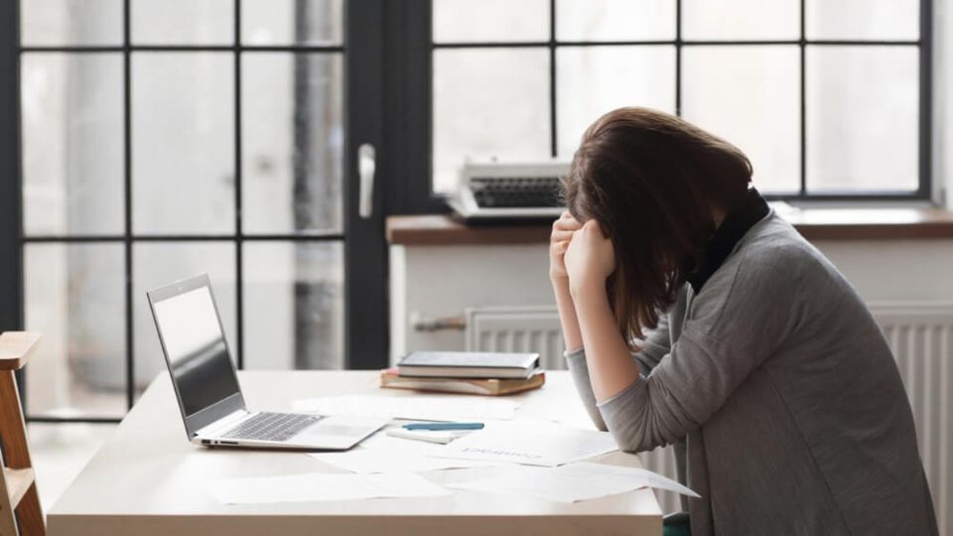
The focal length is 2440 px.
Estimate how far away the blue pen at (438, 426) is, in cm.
383.9
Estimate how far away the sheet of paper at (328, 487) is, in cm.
349.9
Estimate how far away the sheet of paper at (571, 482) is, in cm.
352.9
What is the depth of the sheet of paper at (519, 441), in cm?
374.7
